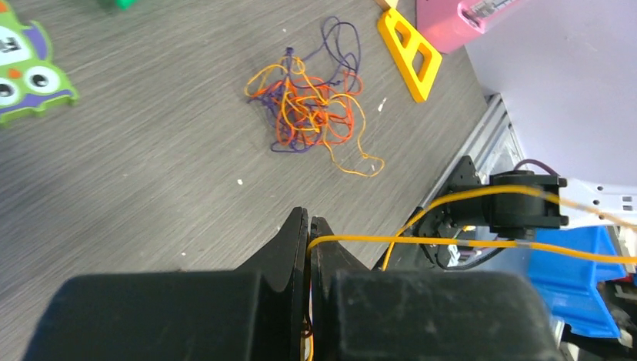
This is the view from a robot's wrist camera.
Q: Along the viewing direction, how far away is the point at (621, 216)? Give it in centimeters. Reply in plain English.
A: The point at (621, 216) sits 38.0 cm from the camera.
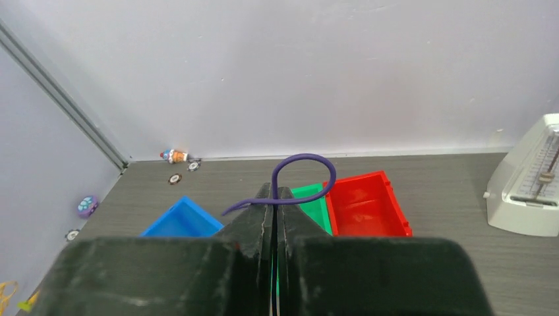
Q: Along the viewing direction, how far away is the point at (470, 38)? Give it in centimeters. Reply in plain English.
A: The point at (470, 38) sits 47.9 cm from the camera.
